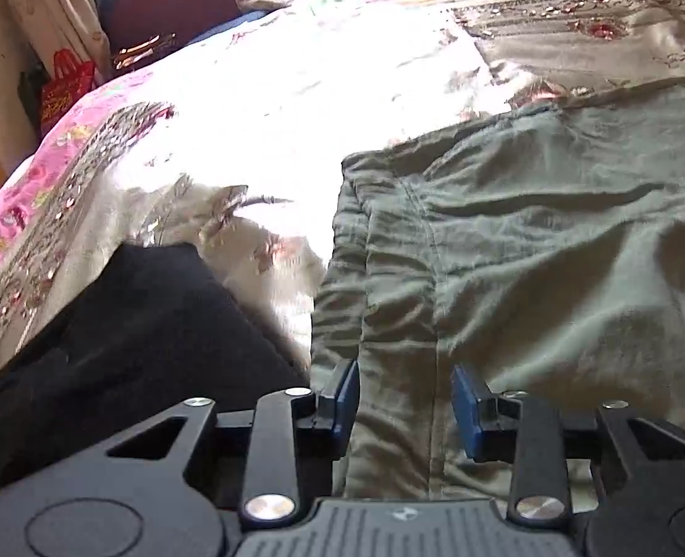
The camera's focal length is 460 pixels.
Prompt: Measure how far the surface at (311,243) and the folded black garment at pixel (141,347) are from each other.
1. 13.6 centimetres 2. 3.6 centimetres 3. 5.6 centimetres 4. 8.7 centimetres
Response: 1

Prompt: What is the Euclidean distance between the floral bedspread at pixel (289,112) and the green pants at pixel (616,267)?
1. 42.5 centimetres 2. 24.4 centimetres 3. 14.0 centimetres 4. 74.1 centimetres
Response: 1

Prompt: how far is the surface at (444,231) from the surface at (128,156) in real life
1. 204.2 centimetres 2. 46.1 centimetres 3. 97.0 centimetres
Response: 2

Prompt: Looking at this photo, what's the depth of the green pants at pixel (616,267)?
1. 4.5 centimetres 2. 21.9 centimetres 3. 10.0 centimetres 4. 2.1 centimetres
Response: 2

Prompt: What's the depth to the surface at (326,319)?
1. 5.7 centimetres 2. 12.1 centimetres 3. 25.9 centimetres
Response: 3

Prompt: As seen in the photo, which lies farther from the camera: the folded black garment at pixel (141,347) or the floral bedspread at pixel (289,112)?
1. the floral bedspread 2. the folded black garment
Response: 1

